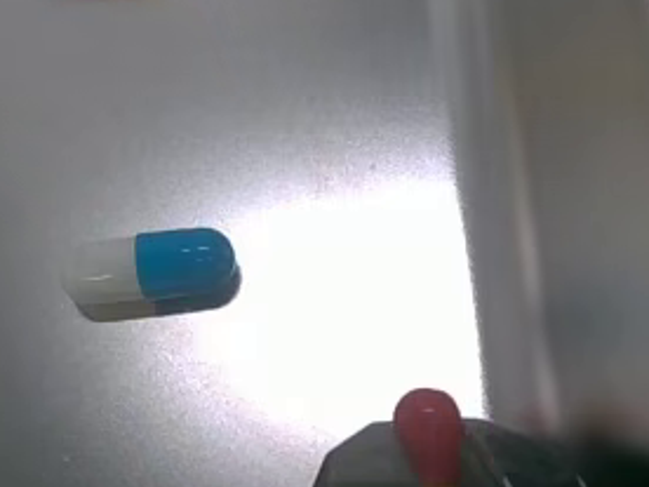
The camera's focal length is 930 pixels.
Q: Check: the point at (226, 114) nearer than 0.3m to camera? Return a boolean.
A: True
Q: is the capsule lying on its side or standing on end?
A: The capsule is lying on its side.
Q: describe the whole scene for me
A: A two-tone blue and white capsule lies on a smooth grey surface with a very bright patch of light next to it. A dark gripper-like part with a rounded red tip shows at the bottom edge. The right side is a blurry grey area.
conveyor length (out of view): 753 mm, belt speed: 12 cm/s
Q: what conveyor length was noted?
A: The noted conveyor length is 753 mm.
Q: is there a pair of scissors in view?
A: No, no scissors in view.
